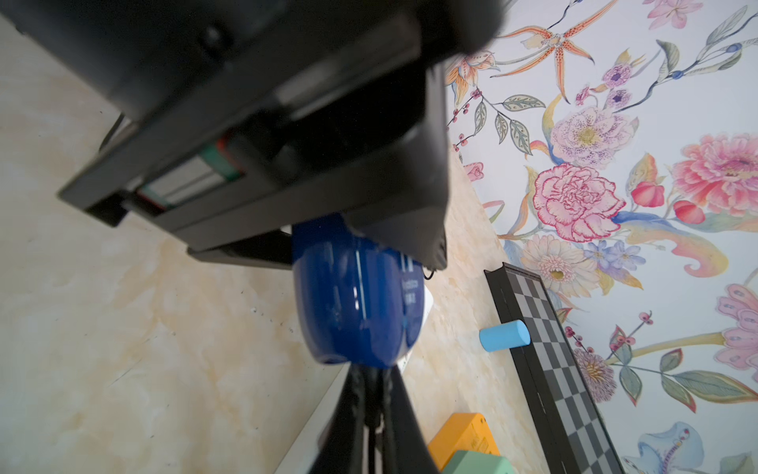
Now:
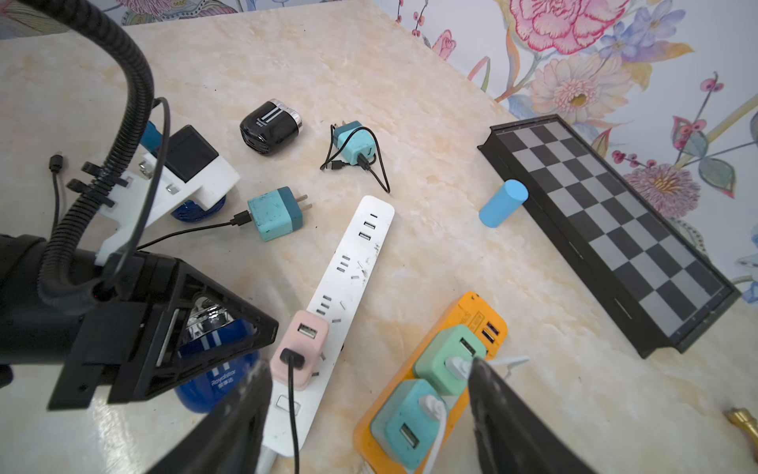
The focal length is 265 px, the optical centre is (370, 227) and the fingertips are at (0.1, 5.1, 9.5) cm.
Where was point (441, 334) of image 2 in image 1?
[472, 456]
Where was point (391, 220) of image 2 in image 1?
[428, 311]
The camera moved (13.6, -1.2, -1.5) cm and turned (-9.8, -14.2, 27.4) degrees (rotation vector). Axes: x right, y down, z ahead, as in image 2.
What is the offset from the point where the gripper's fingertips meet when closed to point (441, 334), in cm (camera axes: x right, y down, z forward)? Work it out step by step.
In image 1: (472, 456)
Lens distortion: small
With the camera's turn undone = (472, 456) rotated by (9.8, 14.2, -27.4) degrees = (634, 331)
Parallax in x = 634 − 441 = 193 px
Pixels from centre = 634 − 370 = 264 px
Depth = (focal length × move right − pixels from centre × move ahead) / parallax = (265 × 13.6 − 264 × (-1.5)) / 193 = (3604 − (-396)) / 193 = 4000 / 193 = 20.7 cm
Right of the camera ≈ 5.6 cm
Down from the camera ≈ 7.8 cm
From the fingertips = (right, down, depth) − fingertips = (5.6, 7.8, 20.7) − (0.1, 5.1, 9.5) = (5.5, 2.7, 11.2) cm
Between the fingers? no
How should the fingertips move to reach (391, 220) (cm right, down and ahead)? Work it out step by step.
In image 1: (428, 311)
Lens distortion: small
With the camera's turn undone = (428, 311) rotated by (9.8, 14.2, -27.4) degrees = (522, 216)
Parallax in x = 522 − 391 = 131 px
Pixels from centre = 522 − 370 = 152 px
Depth = (focal length × move right − pixels from centre × move ahead) / parallax = (265 × 13.6 − 152 × (-1.5)) / 131 = (3604 − (-228)) / 131 = 3832 / 131 = 29.3 cm
Right of the camera = (x − centre x) × depth / focal length = (391 − 370) × 29.3 / 265 = 2.3 cm
Down from the camera = (y − centre y) × depth / focal length = (220 − 227) × 29.3 / 265 = -0.8 cm
From the fingertips = (right, down, depth) − fingertips = (2.3, -0.8, 29.3) − (0.1, 5.1, 9.5) = (2.2, -5.9, 19.8) cm
Between the fingers? no
